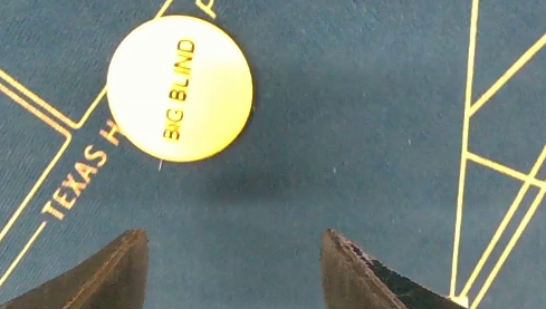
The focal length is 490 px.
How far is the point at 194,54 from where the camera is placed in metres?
0.157

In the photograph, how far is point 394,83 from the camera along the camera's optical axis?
0.169 meters

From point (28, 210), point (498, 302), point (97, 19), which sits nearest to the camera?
point (97, 19)

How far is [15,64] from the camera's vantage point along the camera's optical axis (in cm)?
15.7

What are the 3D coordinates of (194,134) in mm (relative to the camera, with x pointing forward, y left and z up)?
(166, 27, 7)

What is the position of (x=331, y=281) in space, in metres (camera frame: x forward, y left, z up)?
(0.135, -0.016, -0.035)

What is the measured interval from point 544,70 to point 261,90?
0.095 m

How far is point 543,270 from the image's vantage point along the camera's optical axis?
0.199 metres

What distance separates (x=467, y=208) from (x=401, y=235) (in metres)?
0.026

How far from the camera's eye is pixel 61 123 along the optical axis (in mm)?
165

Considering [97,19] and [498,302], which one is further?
[498,302]

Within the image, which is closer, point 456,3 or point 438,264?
point 456,3

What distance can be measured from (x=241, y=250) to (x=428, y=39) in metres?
0.100

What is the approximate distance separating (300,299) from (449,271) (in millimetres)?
60

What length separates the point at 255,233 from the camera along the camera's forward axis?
0.184m

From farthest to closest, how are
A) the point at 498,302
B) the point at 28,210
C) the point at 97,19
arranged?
the point at 498,302
the point at 28,210
the point at 97,19

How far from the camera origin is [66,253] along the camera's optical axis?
0.182m

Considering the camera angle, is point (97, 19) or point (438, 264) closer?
point (97, 19)

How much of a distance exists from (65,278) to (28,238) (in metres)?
0.095

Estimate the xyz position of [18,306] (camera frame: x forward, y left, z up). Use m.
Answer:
(0.083, 0.046, -0.028)

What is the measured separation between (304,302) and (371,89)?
9.0 cm

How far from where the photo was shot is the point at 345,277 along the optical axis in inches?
4.65

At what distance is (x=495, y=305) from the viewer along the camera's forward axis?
203 millimetres
